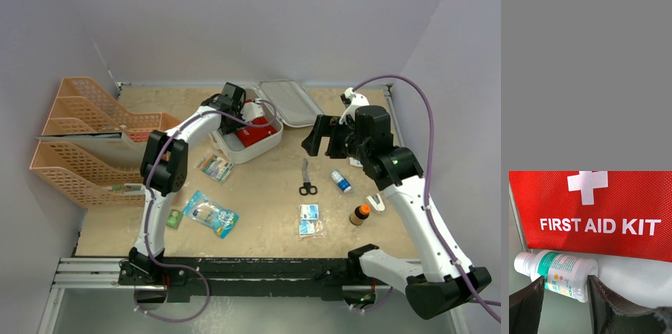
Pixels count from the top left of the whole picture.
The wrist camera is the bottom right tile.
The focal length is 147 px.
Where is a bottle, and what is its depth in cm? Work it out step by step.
Position in the image: (559, 269)
Endpoints: (547, 289), (561, 254)
Apparent span = √((561 − 547)² + (289 − 254)²) = 38 px
Actual span ≈ 4.1 cm
Distance = focal length × actual span ÷ apparent span = 147 × 4.1 ÷ 38 = 15.9 cm
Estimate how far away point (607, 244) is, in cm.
13.2
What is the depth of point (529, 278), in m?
0.22
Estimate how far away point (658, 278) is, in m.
0.14
